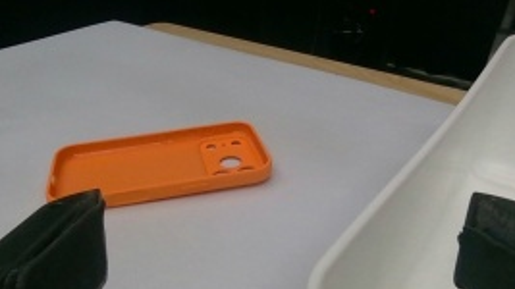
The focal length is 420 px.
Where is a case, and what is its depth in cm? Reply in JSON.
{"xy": [159, 164], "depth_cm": 31.2}
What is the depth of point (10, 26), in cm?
101.1
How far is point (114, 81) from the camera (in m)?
0.45
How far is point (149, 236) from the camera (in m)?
0.25
